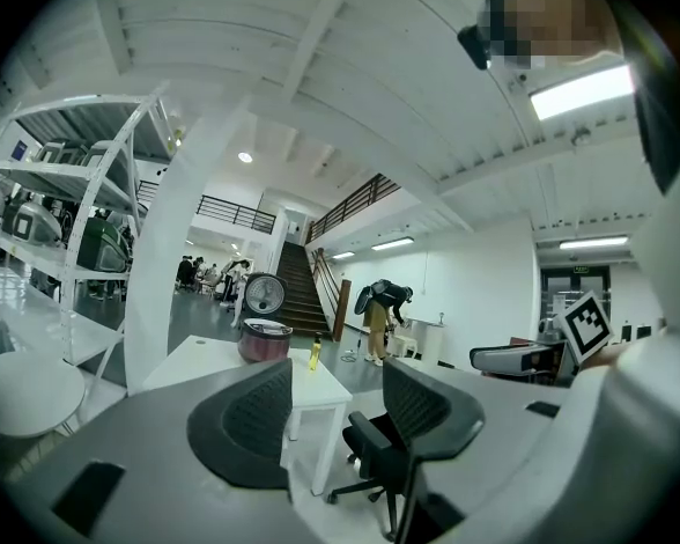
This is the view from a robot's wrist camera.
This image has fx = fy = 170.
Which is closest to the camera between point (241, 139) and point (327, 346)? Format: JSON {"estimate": "point (327, 346)"}
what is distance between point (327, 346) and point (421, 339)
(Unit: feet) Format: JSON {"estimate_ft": 5.5}
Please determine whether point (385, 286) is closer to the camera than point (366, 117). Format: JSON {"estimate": false}
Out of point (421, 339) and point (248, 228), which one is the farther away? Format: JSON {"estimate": "point (248, 228)"}
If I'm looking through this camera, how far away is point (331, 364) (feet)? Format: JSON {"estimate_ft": 7.3}
